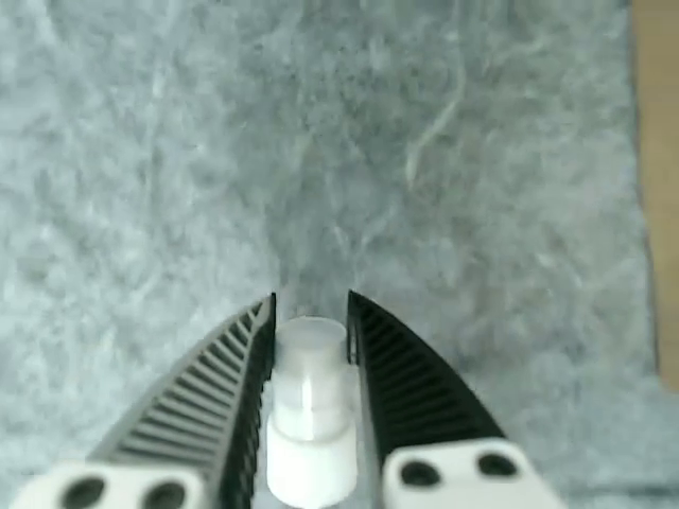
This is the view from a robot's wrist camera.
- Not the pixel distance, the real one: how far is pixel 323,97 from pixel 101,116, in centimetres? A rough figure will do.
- Roughly 6 centimetres.
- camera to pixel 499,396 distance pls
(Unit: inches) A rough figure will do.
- Maybe 6 inches.
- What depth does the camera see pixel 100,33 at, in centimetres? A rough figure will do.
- Approximately 11 centimetres.
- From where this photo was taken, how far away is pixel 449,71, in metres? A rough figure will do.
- Roughly 0.11 metres from the viewpoint.
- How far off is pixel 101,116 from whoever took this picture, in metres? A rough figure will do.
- Depth: 0.12 metres.
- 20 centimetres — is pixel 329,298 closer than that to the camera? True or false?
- true
